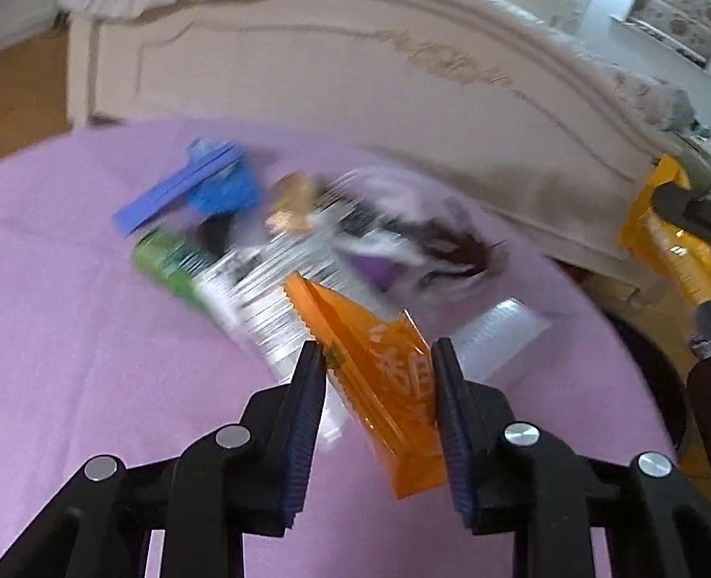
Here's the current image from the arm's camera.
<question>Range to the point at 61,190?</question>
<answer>Close to 26.0 cm.</answer>
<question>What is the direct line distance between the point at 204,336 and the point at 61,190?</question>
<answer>roughly 15.9 cm</answer>
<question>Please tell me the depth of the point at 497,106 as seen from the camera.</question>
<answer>94.5 cm.</answer>
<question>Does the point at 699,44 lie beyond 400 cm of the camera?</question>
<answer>no</answer>
